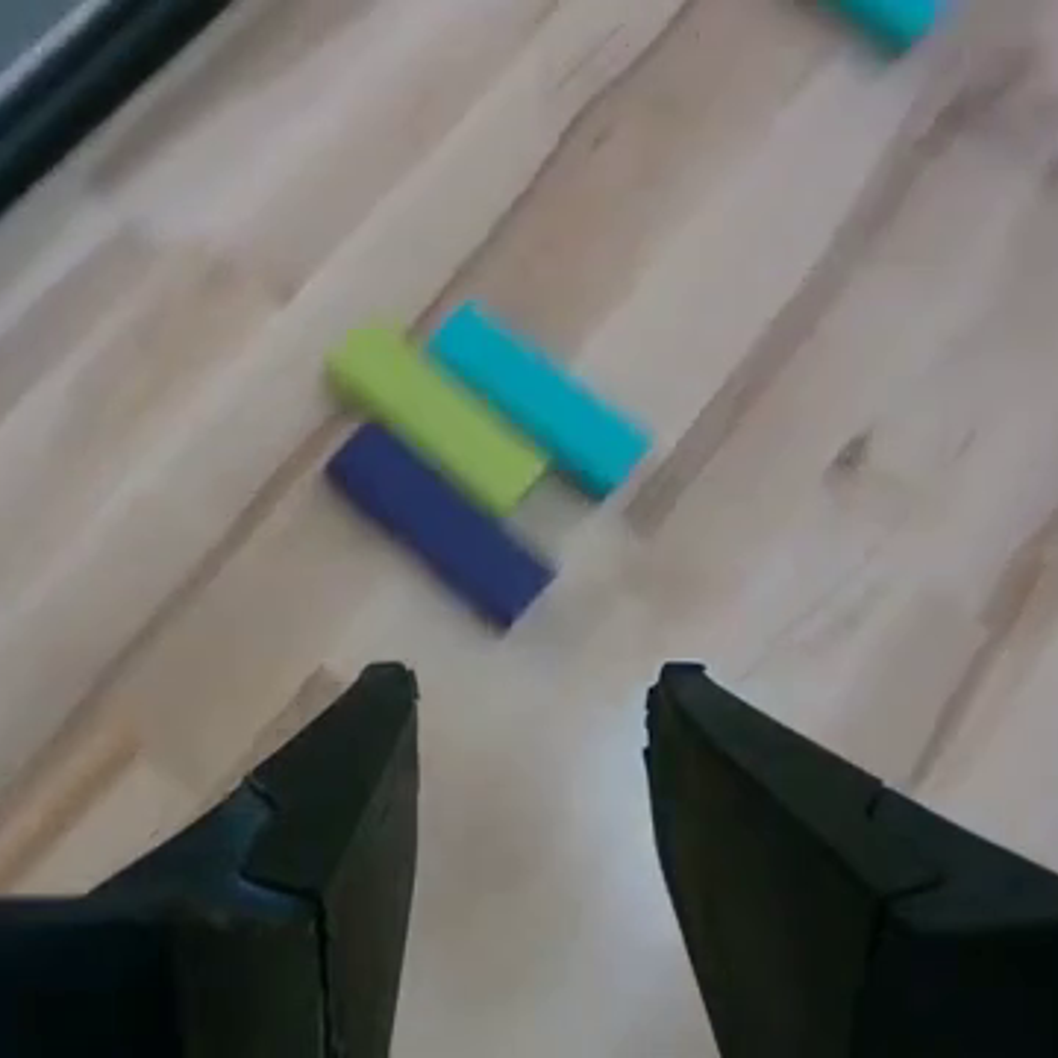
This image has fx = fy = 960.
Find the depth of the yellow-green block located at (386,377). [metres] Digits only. 0.302
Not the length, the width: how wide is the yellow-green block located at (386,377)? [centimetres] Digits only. 2.5
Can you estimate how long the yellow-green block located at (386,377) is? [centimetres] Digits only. 7.4
